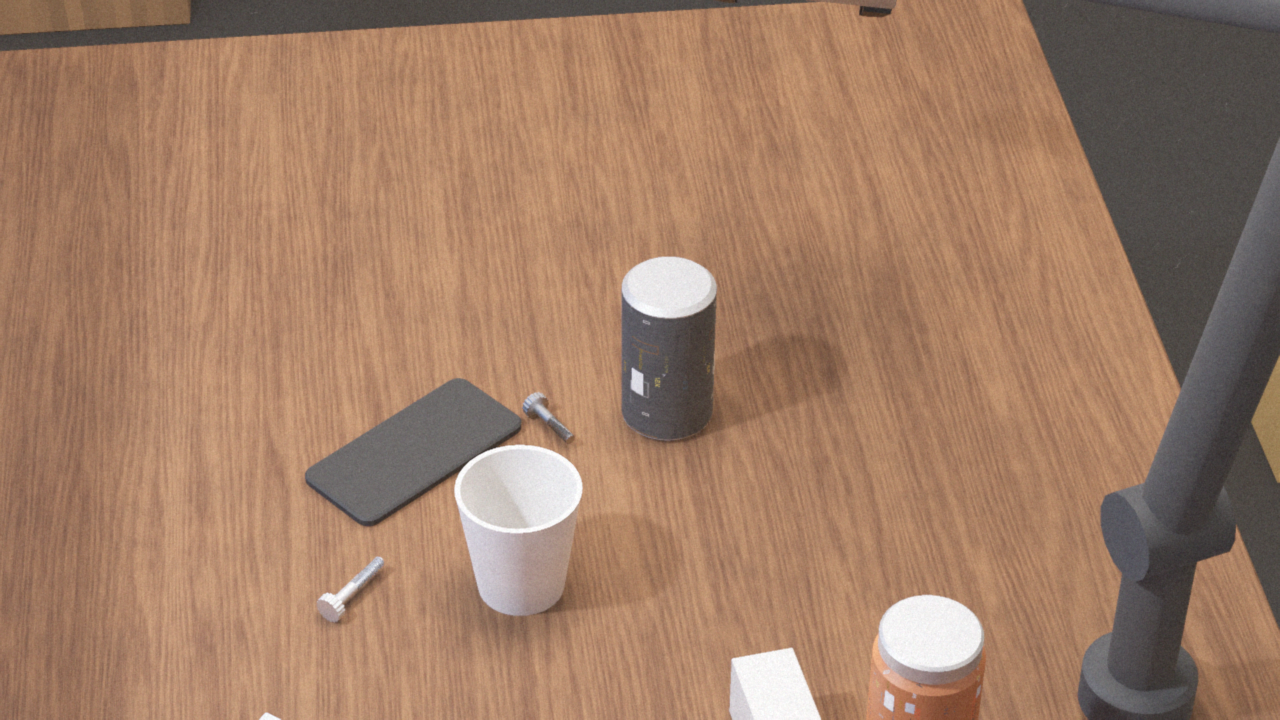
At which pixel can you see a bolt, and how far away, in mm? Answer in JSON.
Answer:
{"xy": [540, 410], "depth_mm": 1952}

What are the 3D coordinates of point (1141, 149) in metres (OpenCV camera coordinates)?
(0.647, -0.272, 3.512)

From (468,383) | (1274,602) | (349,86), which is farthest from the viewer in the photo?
(1274,602)

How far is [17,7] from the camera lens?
12.021 feet

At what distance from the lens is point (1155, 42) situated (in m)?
3.70

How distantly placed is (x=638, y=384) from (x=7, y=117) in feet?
2.13

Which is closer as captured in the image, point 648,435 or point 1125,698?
point 1125,698

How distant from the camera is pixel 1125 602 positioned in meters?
1.69

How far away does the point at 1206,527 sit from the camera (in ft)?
5.35

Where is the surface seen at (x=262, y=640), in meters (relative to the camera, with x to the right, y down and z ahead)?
(-0.249, 0.185, 1.797)

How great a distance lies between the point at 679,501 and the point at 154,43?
28.22 inches

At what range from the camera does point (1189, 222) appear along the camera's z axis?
11.142ft

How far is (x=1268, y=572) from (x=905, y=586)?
3.941 feet

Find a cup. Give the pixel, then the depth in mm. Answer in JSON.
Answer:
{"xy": [519, 502], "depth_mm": 1832}

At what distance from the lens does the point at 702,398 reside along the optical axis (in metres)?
1.93

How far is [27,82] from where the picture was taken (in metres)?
2.28

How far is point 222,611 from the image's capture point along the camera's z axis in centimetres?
181.6

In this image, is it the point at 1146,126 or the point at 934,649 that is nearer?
the point at 934,649

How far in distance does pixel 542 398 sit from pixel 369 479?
0.466 feet
